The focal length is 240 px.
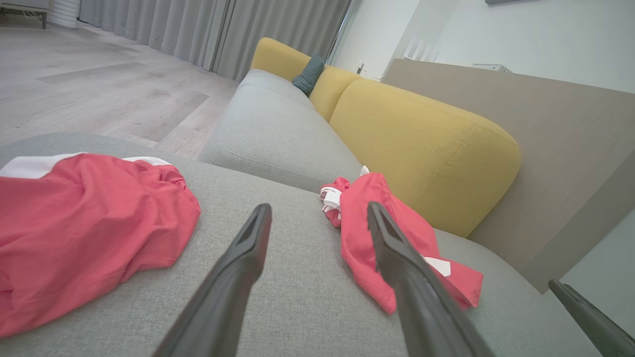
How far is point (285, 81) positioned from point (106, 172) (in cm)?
235.9

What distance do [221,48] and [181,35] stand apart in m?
0.488

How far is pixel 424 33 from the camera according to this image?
1.714 m

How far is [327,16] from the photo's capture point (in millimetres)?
3248

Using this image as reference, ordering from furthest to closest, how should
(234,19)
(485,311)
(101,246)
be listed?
(234,19) → (485,311) → (101,246)

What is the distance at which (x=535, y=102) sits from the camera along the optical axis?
784 mm

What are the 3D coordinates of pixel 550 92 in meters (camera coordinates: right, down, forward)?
(0.750, -0.312, 0.743)

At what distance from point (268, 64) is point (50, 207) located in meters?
2.768

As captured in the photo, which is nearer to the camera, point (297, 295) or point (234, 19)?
point (297, 295)

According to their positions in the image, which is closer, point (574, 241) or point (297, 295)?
point (297, 295)

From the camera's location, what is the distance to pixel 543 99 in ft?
2.490

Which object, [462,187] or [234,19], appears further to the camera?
[234,19]

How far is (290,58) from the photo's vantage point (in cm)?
256.4

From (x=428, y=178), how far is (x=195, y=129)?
4.288 ft

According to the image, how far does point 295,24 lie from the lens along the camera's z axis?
3.227m

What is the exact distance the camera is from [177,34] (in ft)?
9.823

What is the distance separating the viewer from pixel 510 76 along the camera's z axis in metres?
0.887

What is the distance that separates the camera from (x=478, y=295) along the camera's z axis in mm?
361

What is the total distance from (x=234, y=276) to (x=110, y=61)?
2.654 m

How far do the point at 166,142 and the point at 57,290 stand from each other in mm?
1191

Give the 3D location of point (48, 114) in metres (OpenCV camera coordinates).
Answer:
(-1.137, -0.320, 0.960)

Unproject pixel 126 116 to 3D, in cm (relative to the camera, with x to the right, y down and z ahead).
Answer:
(-98.2, -37.6, 121.2)

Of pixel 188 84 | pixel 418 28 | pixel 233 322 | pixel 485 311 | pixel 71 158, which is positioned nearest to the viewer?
pixel 233 322
